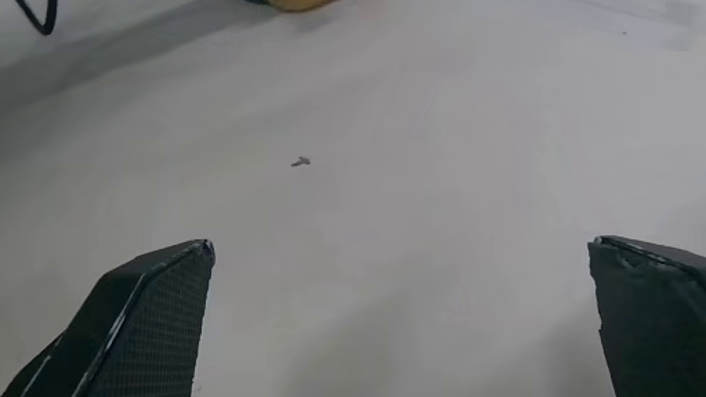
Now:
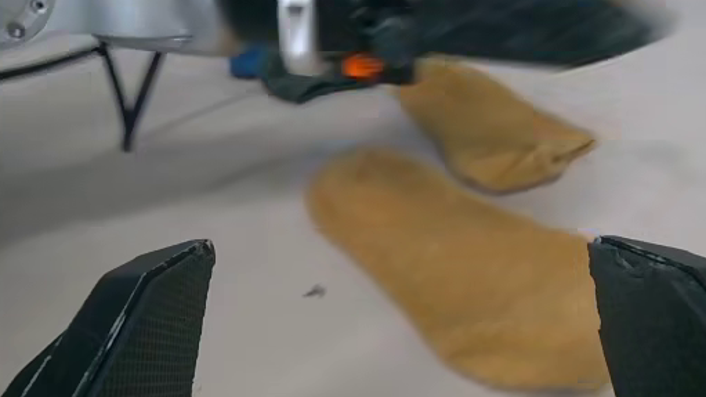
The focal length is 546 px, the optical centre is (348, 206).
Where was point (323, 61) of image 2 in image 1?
moved
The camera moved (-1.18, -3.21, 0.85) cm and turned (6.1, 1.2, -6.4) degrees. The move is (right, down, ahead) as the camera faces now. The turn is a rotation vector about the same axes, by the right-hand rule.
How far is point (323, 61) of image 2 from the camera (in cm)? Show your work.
Same point in image 1: it moved, so can't triangulate
Estimated depth ≈ 19.7 cm
